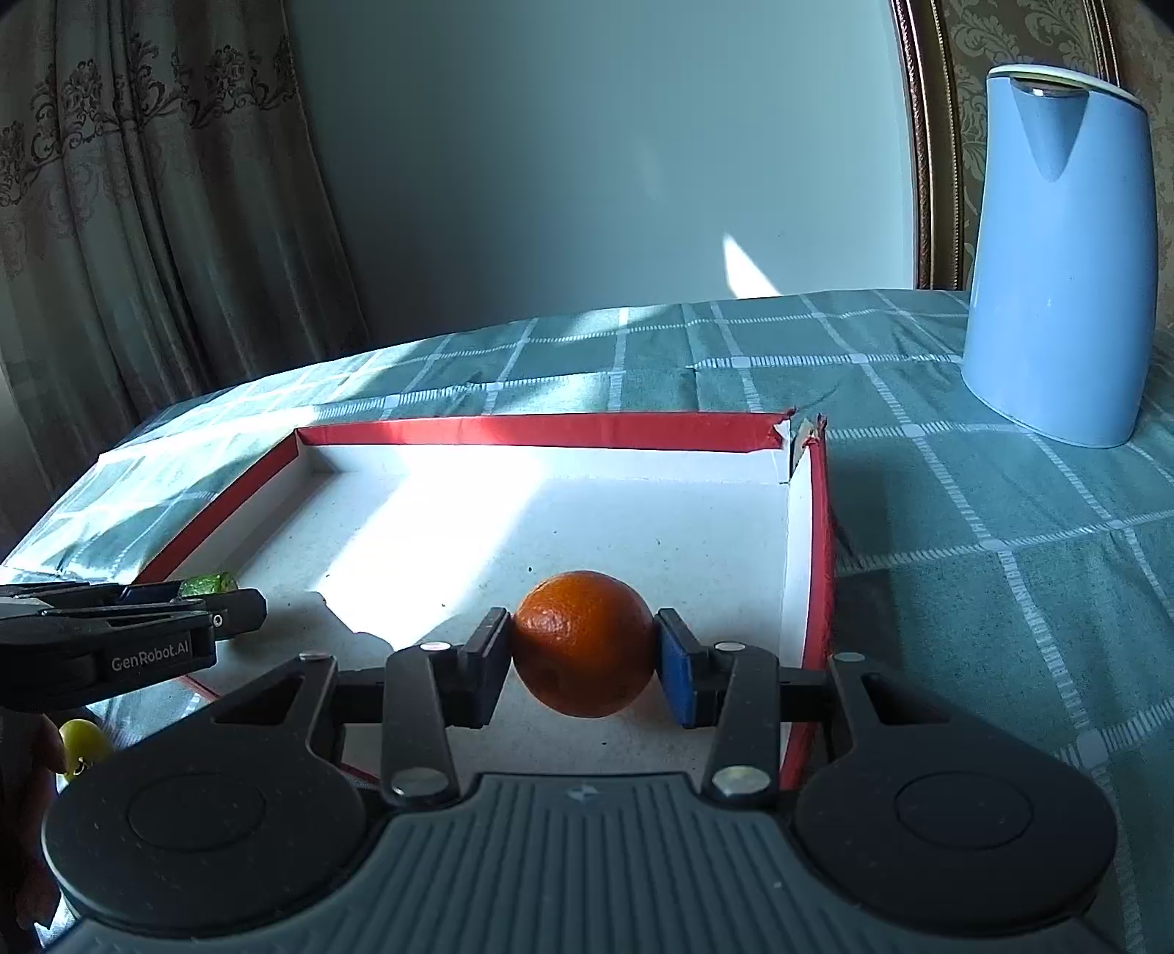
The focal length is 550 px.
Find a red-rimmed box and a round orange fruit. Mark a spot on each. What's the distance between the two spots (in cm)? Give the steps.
Red-rimmed box: pixel (381, 538), depth ~ 27.0 cm
Round orange fruit: pixel (585, 630), depth ~ 12.1 cm
Offset in the image plane ~ 10.4 cm
Depth offset = 27.0 - 12.1 = 14.9 cm
Total distance = sqrt(offset in the image plane**2 + depth offset**2) = sqrt(10.4**2 + 14.9**2) = 18.2 cm
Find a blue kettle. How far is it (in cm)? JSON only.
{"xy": [1037, 323], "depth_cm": 23.1}
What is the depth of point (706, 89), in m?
0.726
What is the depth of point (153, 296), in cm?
72.1
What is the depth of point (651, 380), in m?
0.373
